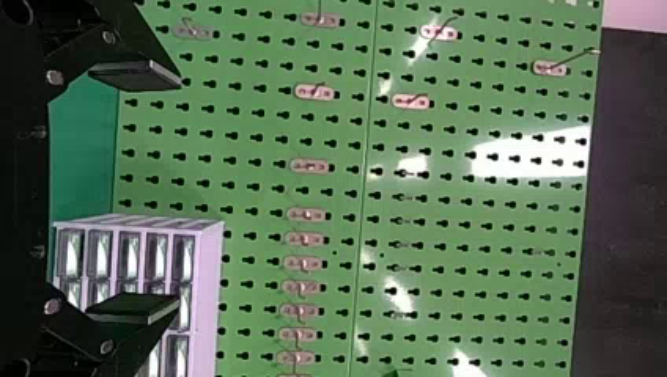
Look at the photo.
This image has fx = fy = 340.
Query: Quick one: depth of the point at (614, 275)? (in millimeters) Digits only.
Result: 834
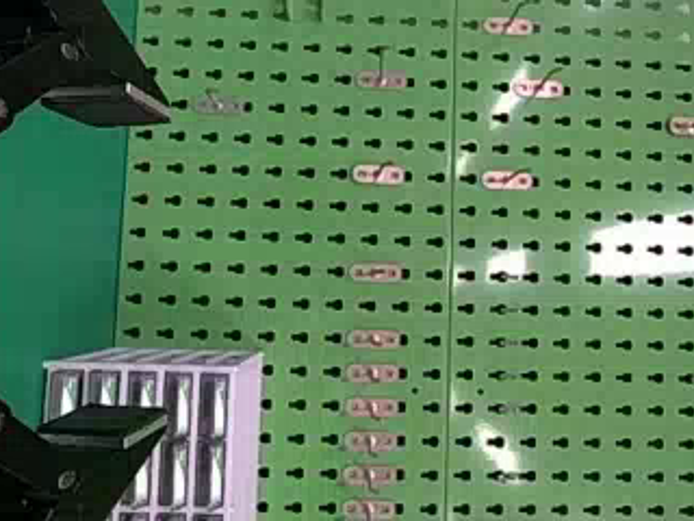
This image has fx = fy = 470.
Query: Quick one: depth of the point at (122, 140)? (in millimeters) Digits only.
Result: 720
